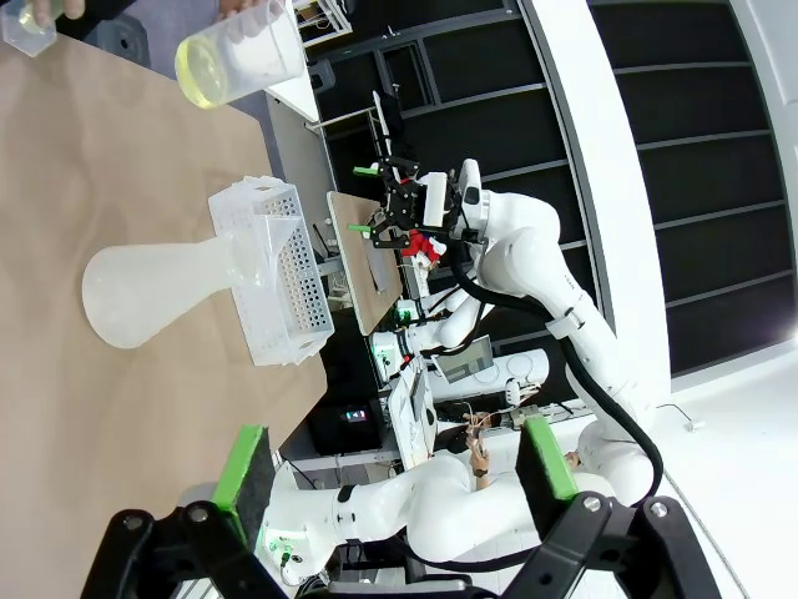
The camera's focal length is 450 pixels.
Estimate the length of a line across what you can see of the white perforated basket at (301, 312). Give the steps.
Actual span ≈ 29.0 cm
Edges: (246, 177), (297, 363)
Apparent span = sqrt((297 - 246)^2 + (363 - 177)^2) = 193 px
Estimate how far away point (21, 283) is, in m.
0.283
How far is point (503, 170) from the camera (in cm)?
459.2
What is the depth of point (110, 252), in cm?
36.8
